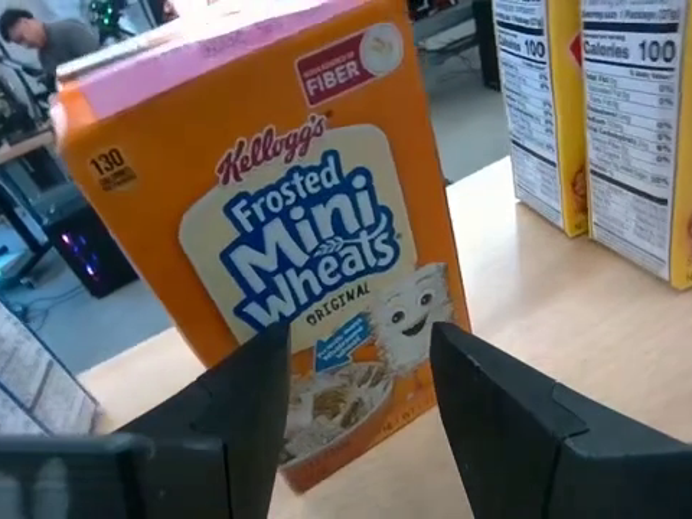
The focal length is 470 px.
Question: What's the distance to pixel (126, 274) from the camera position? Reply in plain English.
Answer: Measured from the camera, pixel (126, 274) is 100.4 inches away.

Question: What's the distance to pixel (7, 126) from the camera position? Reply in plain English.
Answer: Measured from the camera, pixel (7, 126) is 103.4 inches away.

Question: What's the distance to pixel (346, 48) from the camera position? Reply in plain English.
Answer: Measured from the camera, pixel (346, 48) is 3.6 inches away.

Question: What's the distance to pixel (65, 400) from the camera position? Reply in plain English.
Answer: Measured from the camera, pixel (65, 400) is 7.0 inches away.

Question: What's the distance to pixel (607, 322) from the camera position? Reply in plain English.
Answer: Measured from the camera, pixel (607, 322) is 6.3 inches away.

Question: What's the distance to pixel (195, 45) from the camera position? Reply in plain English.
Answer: Measured from the camera, pixel (195, 45) is 3.4 inches away.

